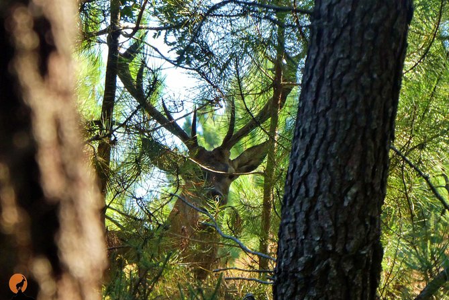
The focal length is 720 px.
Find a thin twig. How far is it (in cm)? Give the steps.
Pixel: (243, 270)
Endpoints: (213, 270), (274, 271)
Size in pixels = √((274 - 213)² + (271 - 270)²) = 61 px
Physical size ≈ 17.9 cm
Depth = focal length · physical size / size in pixels = 720 · 17.9 / 61 = 211.3 cm
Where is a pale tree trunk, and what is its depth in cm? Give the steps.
Pixel: (271, 148)
Endpoints: (263, 274), (281, 15)
Size in pixels = √((281 - 263)² + (274 - 15)²) = 260 px
Physical size ≈ 101.3 cm
Depth = focal length · physical size / size in pixels = 720 · 101.3 / 260 = 280.5 cm
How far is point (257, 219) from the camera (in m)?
3.061
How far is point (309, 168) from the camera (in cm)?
194.4
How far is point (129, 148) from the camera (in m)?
2.687
